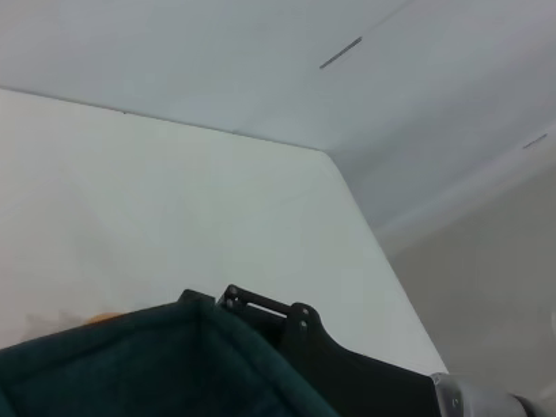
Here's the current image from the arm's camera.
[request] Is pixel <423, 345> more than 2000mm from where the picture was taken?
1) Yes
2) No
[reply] 2
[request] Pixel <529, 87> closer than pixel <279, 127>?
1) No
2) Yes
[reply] 1
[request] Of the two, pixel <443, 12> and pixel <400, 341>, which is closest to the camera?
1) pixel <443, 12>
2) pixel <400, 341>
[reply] 1
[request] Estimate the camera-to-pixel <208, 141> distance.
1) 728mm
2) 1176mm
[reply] 1
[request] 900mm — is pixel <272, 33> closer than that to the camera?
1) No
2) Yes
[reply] 2
